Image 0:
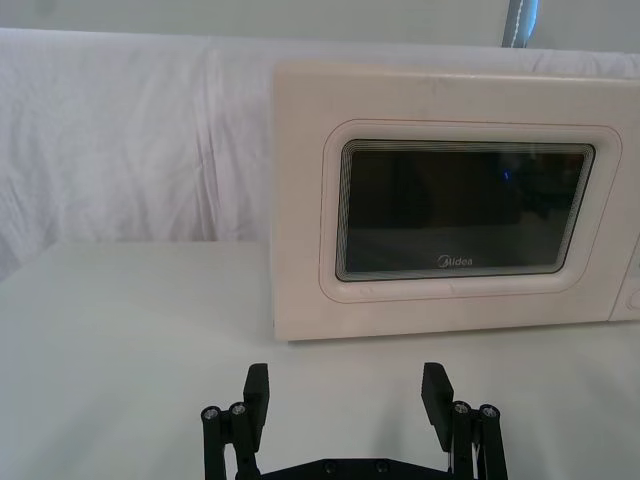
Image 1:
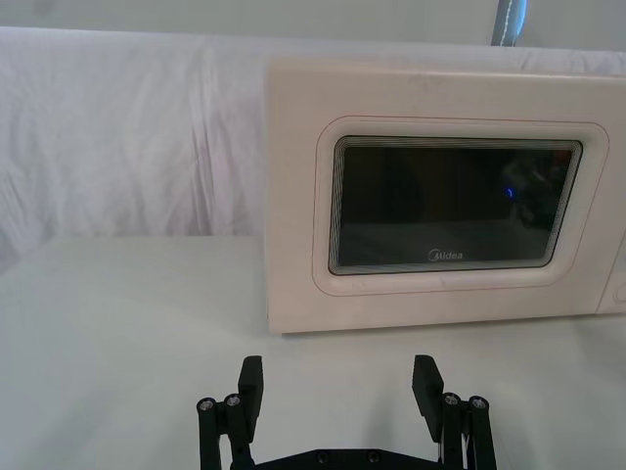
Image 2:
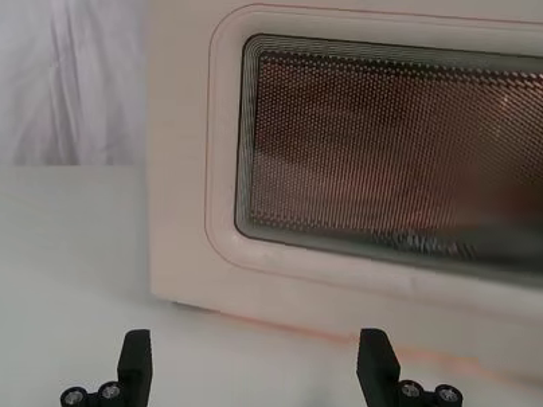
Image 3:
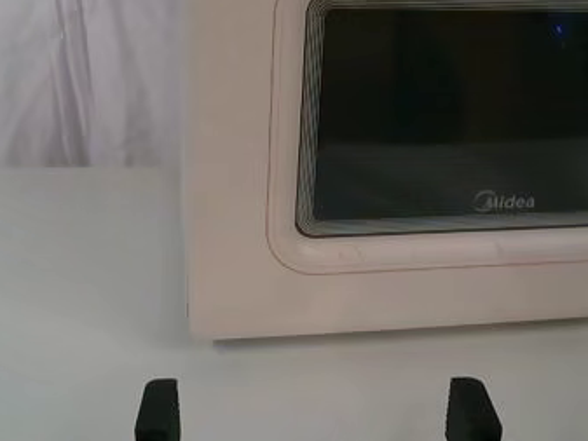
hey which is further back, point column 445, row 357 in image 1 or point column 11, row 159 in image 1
point column 11, row 159 in image 1
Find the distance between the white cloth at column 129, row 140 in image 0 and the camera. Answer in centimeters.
The camera is 62.3 centimeters from the white cloth at column 129, row 140 in image 0.
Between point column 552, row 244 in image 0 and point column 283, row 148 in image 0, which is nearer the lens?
Point column 283, row 148 in image 0.
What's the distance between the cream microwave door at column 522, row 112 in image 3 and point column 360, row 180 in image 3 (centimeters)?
About 8.9 centimeters, straight-line.
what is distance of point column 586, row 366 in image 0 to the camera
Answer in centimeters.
36.4 centimeters.
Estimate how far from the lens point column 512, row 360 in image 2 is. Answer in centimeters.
Somewhere near 35.7 centimeters.
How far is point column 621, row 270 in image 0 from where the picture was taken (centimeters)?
Point column 621, row 270 in image 0 sits about 39.2 centimeters away.
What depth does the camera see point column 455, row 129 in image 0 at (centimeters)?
It's 30.9 centimeters away.
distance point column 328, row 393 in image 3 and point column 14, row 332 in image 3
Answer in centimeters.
Straight line: 18.6 centimeters.
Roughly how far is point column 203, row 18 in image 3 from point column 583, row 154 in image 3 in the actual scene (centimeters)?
Approximately 21.2 centimeters.
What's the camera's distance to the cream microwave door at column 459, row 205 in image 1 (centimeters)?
Roughly 34.7 centimeters from the viewpoint.
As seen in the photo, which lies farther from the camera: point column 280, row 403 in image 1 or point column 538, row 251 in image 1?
Point column 538, row 251 in image 1.
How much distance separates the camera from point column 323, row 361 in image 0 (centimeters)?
36.8 centimeters or so.
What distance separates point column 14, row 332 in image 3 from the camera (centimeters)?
That's 40.2 centimeters.
